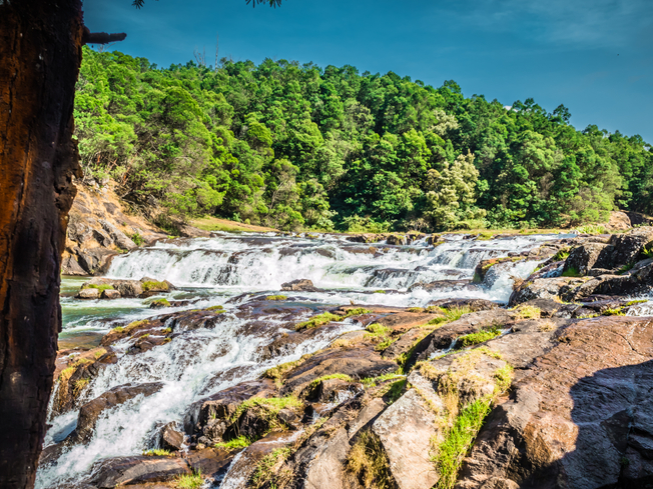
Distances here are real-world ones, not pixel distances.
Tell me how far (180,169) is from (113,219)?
814 centimetres

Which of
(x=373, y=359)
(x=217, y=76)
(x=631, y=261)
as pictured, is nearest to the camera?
(x=373, y=359)

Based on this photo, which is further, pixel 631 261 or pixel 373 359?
pixel 631 261

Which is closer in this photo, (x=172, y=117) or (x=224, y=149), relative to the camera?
(x=172, y=117)

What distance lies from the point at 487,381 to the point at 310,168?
161ft

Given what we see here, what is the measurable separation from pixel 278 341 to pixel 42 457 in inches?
168

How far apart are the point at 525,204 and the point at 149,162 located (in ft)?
118

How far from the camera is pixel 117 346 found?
9172 mm

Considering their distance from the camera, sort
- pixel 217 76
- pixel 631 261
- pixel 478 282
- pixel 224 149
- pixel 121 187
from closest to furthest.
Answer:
pixel 631 261 → pixel 478 282 → pixel 121 187 → pixel 224 149 → pixel 217 76

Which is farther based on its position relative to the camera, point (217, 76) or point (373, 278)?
point (217, 76)

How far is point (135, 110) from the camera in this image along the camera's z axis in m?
32.7

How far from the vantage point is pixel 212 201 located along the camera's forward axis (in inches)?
1384

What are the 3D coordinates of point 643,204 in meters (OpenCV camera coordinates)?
(36.59, -4.62, 57.05)

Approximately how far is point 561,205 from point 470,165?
9.56m

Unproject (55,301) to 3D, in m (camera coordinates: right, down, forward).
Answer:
(-0.95, 0.20, 1.58)

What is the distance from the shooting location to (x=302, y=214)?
47.3 metres

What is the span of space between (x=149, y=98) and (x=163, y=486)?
33.5m

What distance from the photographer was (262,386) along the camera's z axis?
22.8 ft

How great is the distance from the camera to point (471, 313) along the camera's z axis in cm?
757

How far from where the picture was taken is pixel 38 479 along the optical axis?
5.70m

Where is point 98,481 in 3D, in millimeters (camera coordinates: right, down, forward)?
(-2567, 2668, 5077)

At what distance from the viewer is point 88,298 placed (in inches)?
592

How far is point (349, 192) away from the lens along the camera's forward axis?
52631mm
